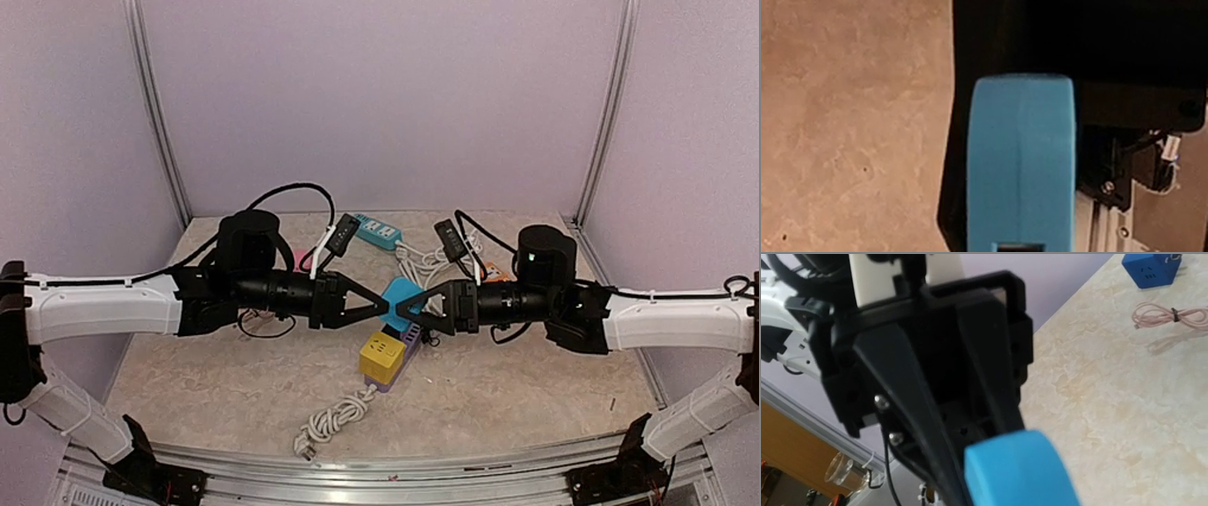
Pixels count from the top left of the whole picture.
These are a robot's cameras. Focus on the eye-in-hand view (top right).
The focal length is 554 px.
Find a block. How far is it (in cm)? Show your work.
Location: (1024, 226)
Endpoints: (968, 246), (1074, 246)
Apparent span = 1074 - 968 = 106 px
Physical span: about 1.6 cm
Distance from the camera = focal length * physical span / apparent span = 554 * 1.6 / 106 = 8.4 cm
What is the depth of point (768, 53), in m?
0.40
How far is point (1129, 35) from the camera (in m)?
0.16
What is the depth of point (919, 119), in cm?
44.9
